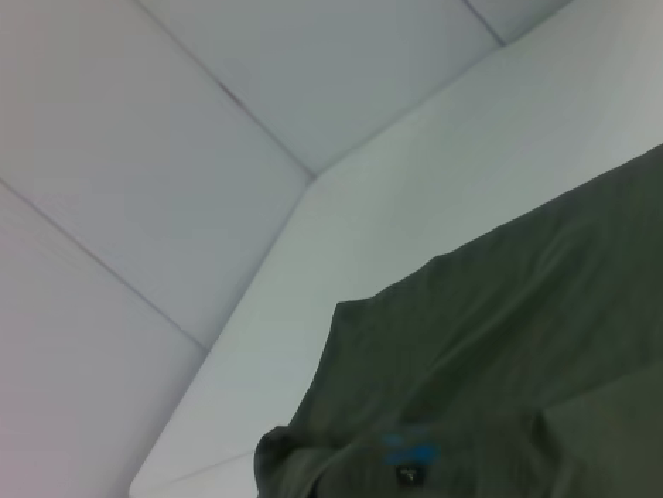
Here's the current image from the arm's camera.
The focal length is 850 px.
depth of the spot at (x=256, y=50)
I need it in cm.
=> The picture puts the spot at (x=256, y=50) at a depth of 122.3 centimeters.
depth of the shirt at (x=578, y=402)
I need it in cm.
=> The picture puts the shirt at (x=578, y=402) at a depth of 47.3 centimeters.
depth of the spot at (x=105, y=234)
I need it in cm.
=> The picture puts the spot at (x=105, y=234) at a depth of 112.4 centimeters.
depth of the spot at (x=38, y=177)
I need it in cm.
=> The picture puts the spot at (x=38, y=177) at a depth of 108.9 centimeters.
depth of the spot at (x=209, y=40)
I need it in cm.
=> The picture puts the spot at (x=209, y=40) at a depth of 123.7 centimeters.
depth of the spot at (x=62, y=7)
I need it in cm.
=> The picture puts the spot at (x=62, y=7) at a depth of 117.8 centimeters.
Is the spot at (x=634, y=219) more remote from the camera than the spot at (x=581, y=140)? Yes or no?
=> No
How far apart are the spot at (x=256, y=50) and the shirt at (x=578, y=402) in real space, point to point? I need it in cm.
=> The actual distance between the spot at (x=256, y=50) and the shirt at (x=578, y=402) is close to 86.9 centimeters.
